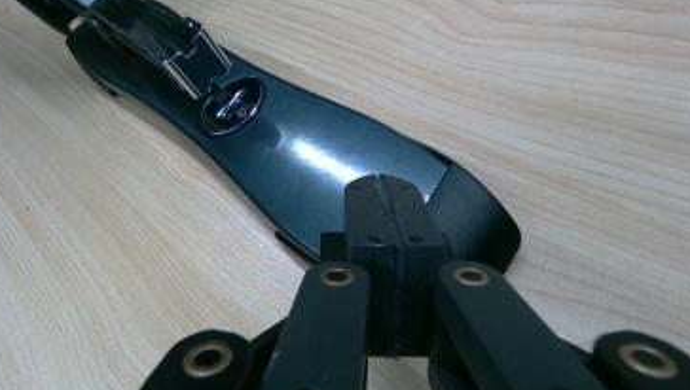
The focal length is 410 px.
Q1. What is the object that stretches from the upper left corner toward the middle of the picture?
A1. It is a dark stapler with a glossy base.

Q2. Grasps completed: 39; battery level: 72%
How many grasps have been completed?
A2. 39 grasps

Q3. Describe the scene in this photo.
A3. A dark, glossy stapler lies diagonally on a light wood-grain surface. In the foreground, a black gripper with brass-coloured rings at its joints has its jaws closed in front of the stapler's end.

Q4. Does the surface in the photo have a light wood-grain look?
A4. Yes, the surface is pale with a visible wood grain.

Q5. Are the camera and the point at (207, 21) more than 0.36 meters apart? (Y/N)
A5. N

Q6. Does the point at (232, 23) appear closer to the camera than the point at (76, 258) in this picture? (Y/N)
A6. N

